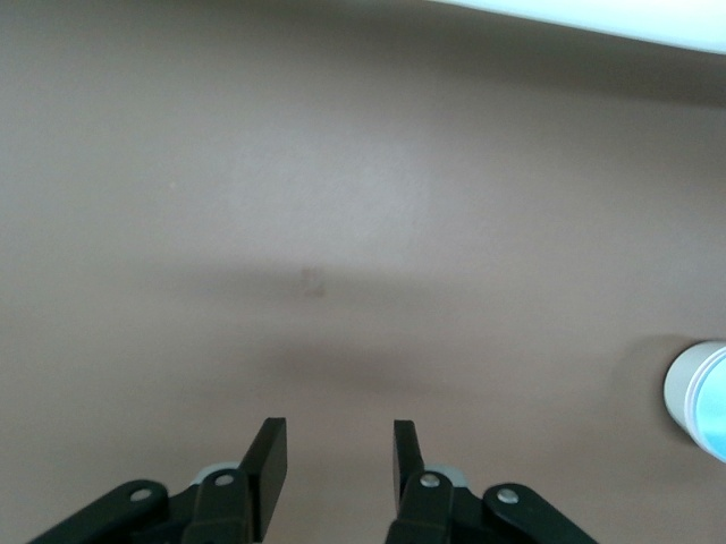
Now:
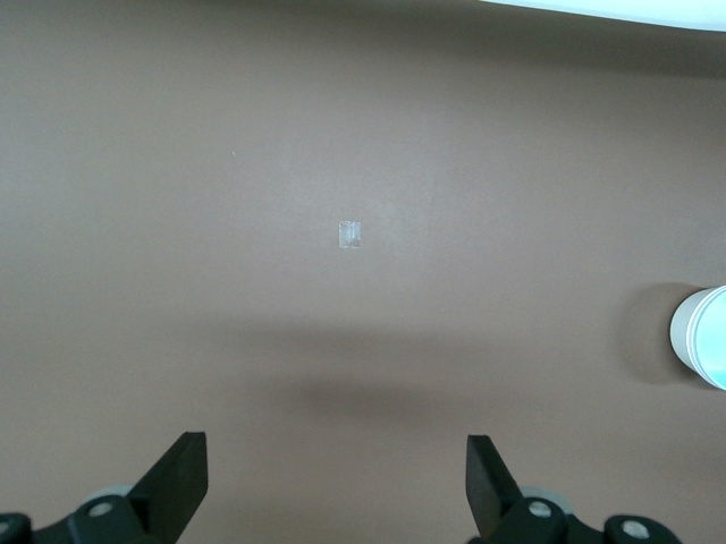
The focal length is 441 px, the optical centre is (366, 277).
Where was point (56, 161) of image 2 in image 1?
out of view
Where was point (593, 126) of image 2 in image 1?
[589, 160]
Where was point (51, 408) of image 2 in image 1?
out of view
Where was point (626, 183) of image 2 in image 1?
[623, 224]
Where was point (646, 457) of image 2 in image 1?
[635, 519]
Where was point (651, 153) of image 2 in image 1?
[651, 191]
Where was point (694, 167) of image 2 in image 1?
[696, 207]
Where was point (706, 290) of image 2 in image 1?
[705, 345]
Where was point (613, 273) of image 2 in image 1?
[606, 325]
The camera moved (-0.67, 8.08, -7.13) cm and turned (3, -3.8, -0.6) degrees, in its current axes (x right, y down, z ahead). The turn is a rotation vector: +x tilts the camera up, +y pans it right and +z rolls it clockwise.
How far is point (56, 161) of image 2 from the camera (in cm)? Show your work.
In image 1: out of view, so can't triangulate
Depth ≈ 50.2 cm
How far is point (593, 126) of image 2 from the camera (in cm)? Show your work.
In image 1: (589, 160)
Lens distortion: small
Without the rotation = (589, 160) rotated by (-3, 3.8, 0.6) degrees = (625, 183)
Parallax in y = 183 - 126 = 57 px
Pixels from centre = 183 - 277 = -94 px
Depth = (focal length × move down - pixels from centre × move ahead) / parallax = (441 × 8.08 - (-94) × (-7.13)) / 57 = (3563.28 - 670.22) / 57 = 2893.06 / 57 = 50.8 cm
